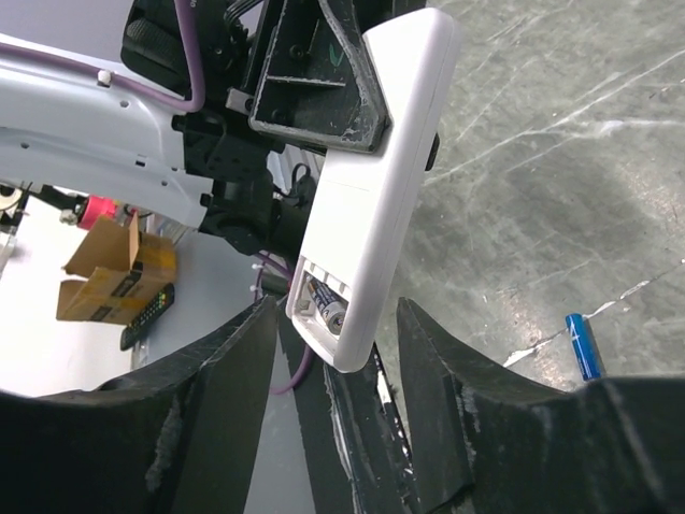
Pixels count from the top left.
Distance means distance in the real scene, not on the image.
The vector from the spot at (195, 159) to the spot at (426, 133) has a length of 243 mm.
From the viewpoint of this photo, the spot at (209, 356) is 92 mm away.
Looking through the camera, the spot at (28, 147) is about 349 mm away.
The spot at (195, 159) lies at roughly 335 mm from the camera.
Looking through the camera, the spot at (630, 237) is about 275 mm away.
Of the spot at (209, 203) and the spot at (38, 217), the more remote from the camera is the spot at (38, 217).
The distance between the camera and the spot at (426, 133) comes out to 143 mm.
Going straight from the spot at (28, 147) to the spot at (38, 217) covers 2559 mm.
